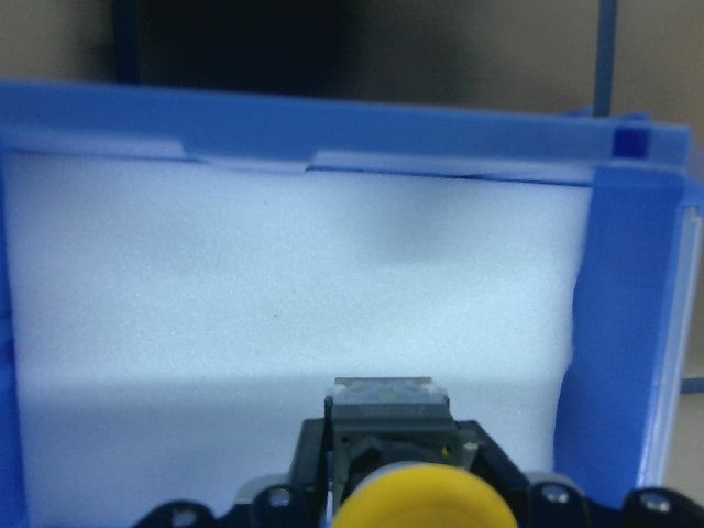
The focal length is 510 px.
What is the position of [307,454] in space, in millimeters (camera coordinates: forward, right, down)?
(134, -12, 50)

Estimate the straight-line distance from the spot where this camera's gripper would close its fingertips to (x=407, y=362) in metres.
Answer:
0.100

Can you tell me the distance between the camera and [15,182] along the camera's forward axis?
22.1cm

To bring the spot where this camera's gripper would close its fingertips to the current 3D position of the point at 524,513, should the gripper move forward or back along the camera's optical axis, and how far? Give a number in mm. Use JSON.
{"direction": "back", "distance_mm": 55}

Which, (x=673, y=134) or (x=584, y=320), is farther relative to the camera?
(x=584, y=320)

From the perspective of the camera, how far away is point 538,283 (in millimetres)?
260

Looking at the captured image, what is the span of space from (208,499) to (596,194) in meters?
0.245

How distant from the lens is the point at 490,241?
25.4 cm

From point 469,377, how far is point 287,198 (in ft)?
0.425

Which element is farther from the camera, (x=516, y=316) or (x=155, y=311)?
(x=516, y=316)

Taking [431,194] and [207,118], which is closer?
[207,118]

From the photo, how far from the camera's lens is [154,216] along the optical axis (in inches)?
9.13

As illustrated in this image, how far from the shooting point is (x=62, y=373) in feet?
0.775

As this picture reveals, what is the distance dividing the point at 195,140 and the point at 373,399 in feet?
0.279

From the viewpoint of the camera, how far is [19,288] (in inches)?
8.96

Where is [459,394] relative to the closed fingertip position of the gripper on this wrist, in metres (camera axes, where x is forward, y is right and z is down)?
(0.105, 0.042, 0.010)

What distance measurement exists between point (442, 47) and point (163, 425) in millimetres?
230

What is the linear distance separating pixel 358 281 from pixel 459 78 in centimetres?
11.4

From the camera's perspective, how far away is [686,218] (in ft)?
0.688

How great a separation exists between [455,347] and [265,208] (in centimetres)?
11.8

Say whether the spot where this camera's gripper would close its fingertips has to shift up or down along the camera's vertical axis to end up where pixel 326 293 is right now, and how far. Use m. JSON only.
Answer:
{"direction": "up", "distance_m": 0.044}

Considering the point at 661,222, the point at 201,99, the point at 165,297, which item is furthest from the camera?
the point at 165,297

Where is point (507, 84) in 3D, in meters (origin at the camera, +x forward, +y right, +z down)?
(0.261, 0.078, -0.092)

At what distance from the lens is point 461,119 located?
0.123 meters

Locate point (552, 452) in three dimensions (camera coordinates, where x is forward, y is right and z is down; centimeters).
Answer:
(27.7, 10.8, 10.2)

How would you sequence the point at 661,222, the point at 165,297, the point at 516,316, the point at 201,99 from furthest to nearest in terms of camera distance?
1. the point at 516,316
2. the point at 165,297
3. the point at 661,222
4. the point at 201,99

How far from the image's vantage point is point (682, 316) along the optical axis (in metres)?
0.216
